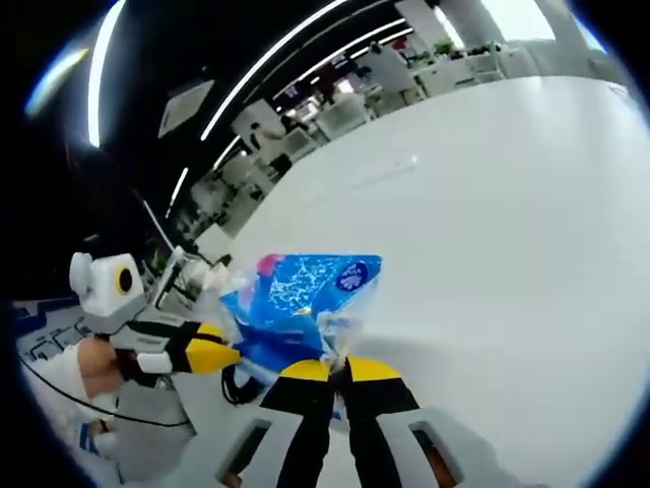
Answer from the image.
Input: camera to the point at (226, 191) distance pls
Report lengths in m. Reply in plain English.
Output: Measured from the camera, the point at (226, 191) is 4.447 m away.
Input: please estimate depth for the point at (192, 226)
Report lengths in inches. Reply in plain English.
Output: From the lens, the point at (192, 226) is about 177.7 in away.
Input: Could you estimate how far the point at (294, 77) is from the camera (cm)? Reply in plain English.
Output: Relative to the camera, the point at (294, 77) sits at a depth of 367.4 cm.
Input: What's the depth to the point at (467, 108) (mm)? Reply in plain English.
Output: The depth of the point at (467, 108) is 408 mm.
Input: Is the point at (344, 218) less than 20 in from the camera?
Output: yes
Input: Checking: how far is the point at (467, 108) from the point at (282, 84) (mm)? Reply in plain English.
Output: The real-world distance between the point at (467, 108) and the point at (282, 84) is approximately 5137 mm.
